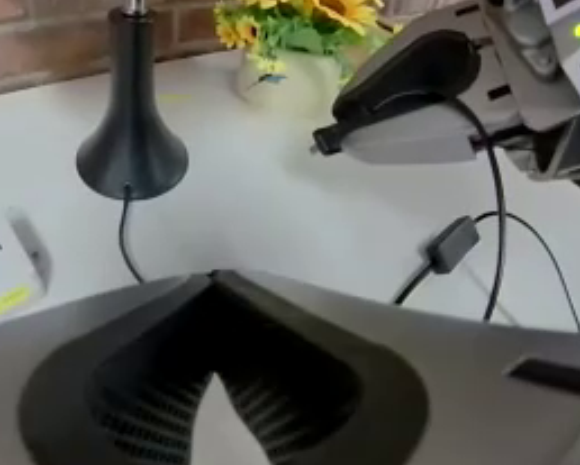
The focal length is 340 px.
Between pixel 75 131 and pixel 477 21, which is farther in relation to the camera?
pixel 75 131

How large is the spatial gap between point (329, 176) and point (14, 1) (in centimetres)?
35.3

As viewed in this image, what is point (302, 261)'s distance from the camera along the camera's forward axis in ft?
0.861

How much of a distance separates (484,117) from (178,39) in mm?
376

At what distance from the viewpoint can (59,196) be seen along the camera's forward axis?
22.1 centimetres

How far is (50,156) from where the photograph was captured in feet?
0.778

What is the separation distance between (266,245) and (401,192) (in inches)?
6.11

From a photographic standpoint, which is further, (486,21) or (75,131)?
(75,131)

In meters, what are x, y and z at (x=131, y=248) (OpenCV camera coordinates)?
(-0.106, 0.016, 0.222)

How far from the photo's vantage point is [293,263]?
0.851 ft

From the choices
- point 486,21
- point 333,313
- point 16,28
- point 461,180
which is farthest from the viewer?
point 461,180

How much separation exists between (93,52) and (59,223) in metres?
0.223

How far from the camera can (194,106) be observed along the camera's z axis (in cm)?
33.4

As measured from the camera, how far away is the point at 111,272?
208mm

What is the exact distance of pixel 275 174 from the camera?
0.307 m

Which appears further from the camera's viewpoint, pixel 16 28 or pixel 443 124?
pixel 16 28

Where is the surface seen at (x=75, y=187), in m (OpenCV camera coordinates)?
(-0.164, -0.026, 0.230)

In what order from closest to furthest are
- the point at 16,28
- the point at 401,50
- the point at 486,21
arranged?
the point at 486,21 → the point at 401,50 → the point at 16,28

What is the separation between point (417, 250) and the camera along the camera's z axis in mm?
300

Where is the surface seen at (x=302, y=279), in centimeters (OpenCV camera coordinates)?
(0.9, 3.3, 25.4)

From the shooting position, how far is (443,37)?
0.176 m

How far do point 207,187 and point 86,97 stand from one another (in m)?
0.176

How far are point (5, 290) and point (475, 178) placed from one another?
44.1 cm
